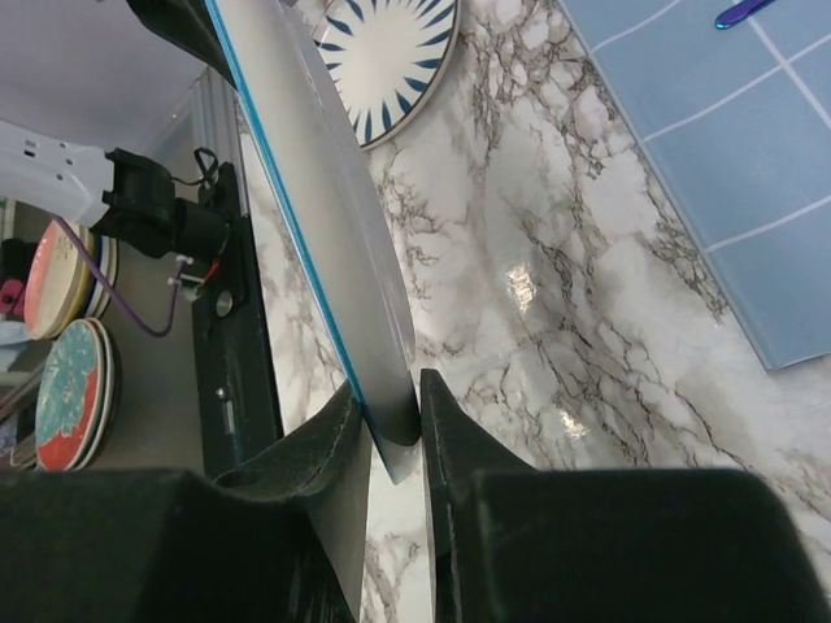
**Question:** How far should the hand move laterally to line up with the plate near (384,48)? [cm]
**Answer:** Looks like 2.3 centimetres to the left.

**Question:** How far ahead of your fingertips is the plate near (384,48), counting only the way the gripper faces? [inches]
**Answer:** 16.8 inches more.

